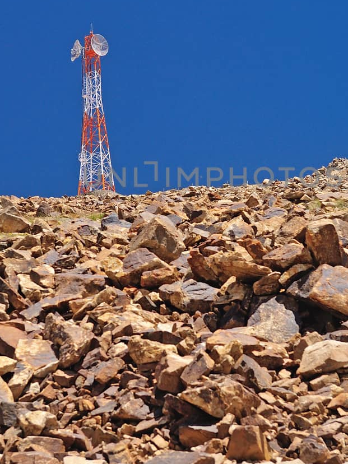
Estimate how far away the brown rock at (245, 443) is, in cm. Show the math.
Endpoints: (225, 455), (271, 455)
Actual span ≈ 31.0 cm
Span in the image = 271 − 225 = 46 px
Focal length ≈ 680 px
Distance = focal length × actual span / span in the image = 680 × 31.0 / 46 = 458.3 cm
